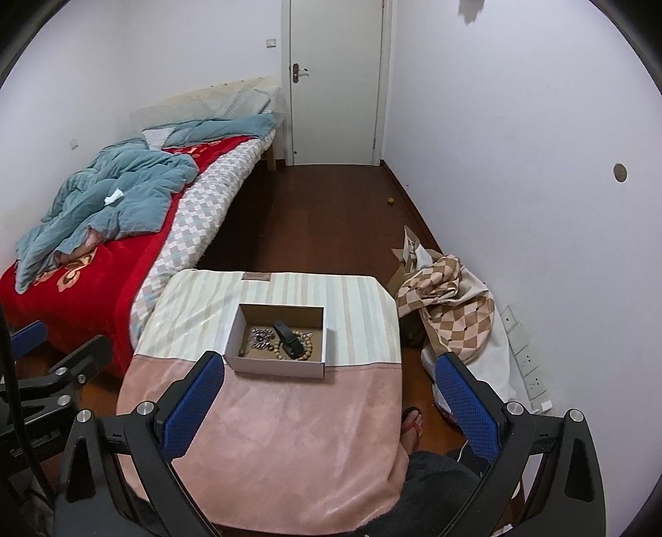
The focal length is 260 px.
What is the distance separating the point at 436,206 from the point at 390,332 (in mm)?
1091

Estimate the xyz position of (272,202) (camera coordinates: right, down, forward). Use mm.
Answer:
(-421, -585, 1811)

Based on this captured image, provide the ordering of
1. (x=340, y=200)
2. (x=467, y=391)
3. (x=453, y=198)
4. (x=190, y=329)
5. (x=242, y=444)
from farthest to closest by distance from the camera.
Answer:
(x=340, y=200)
(x=453, y=198)
(x=190, y=329)
(x=242, y=444)
(x=467, y=391)

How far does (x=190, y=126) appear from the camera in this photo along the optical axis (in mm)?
1703

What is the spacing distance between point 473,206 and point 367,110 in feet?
5.323

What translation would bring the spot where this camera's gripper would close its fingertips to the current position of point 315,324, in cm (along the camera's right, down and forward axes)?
(-3.0, 5.7, 40.2)

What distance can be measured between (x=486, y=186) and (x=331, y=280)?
77.2cm

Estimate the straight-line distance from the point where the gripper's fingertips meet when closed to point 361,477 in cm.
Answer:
35.2

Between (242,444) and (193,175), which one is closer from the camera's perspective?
(242,444)

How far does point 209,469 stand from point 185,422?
0.401 m

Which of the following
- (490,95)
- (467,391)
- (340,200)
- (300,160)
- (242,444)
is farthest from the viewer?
(300,160)

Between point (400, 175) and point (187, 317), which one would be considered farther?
point (400, 175)

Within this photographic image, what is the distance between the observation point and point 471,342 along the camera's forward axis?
73.5 cm

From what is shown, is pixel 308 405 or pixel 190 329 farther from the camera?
pixel 190 329

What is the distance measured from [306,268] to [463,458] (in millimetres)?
1132

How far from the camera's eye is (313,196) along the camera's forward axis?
189.6 cm

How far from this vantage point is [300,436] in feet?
1.239

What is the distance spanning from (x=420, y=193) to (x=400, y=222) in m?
0.244

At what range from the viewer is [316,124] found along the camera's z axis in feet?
6.757

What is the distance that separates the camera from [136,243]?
0.660 m

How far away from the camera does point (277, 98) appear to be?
1.747 m

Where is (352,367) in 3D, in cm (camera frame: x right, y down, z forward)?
(4.6, 17.0, 47.7)

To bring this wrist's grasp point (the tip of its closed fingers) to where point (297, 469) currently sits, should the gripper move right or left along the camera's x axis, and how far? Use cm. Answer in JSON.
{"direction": "left", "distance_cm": 5.4}

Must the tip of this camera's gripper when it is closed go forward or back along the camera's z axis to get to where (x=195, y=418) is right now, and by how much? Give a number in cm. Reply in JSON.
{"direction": "back", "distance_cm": 5.1}

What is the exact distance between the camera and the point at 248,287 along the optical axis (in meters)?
0.612

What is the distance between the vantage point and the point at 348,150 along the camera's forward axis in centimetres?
228.5

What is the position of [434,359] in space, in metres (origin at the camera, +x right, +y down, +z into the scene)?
(0.378, 0.285, 0.834)
